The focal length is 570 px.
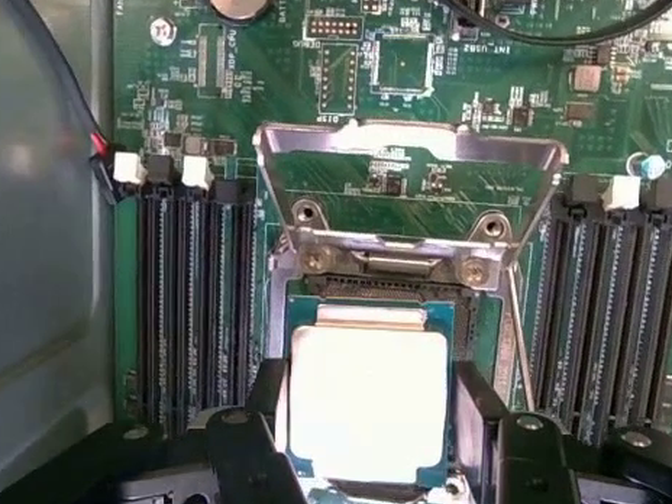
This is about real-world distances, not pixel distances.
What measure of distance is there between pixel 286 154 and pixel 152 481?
4.18 inches

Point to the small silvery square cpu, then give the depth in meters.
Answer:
(367, 400), 0.145 meters

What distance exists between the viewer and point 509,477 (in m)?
0.089

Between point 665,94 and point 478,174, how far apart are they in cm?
5.6

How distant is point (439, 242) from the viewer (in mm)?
171

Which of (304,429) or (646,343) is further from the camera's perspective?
(646,343)

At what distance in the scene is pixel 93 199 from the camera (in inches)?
6.94

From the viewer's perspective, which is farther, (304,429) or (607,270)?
(607,270)

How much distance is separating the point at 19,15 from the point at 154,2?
0.046 meters

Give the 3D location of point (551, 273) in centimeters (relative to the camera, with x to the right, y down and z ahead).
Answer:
(6.4, 0.6, 17.1)

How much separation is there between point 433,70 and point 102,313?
131 mm

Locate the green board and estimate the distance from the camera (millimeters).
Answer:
[284, 84], 170 millimeters

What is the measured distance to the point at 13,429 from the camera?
0.150 meters

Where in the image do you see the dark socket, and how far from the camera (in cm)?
(471,303), 17.2 cm

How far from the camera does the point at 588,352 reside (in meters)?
0.173

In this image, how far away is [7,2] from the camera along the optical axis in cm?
12.9

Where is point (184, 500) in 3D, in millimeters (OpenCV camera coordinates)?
(-26, 42, 98)

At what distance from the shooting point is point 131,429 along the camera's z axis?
10.6 cm

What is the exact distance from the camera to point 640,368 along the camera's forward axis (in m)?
0.173
